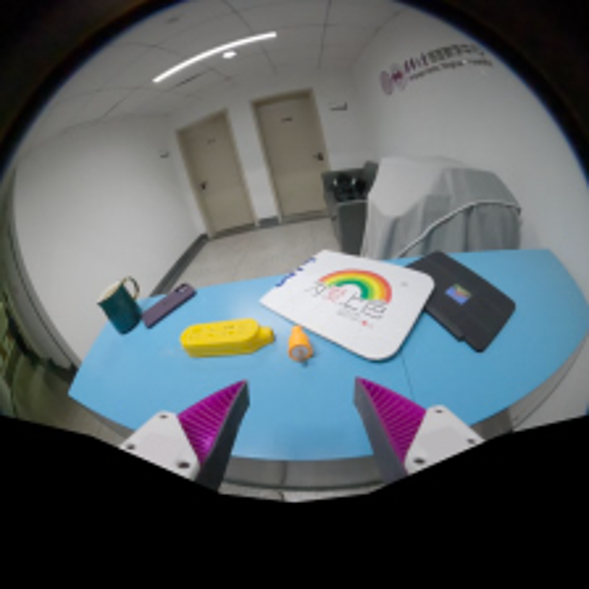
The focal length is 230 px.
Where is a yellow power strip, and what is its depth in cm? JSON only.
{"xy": [224, 337], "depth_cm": 35.8}
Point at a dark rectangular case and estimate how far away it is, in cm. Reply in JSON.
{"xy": [466, 295], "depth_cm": 33.9}
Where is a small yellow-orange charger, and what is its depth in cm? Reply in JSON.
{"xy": [303, 345], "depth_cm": 32.1}
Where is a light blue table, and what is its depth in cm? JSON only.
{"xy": [159, 382], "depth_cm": 34.0}
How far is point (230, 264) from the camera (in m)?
2.664
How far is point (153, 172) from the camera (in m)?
2.370
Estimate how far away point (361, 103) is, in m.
2.224
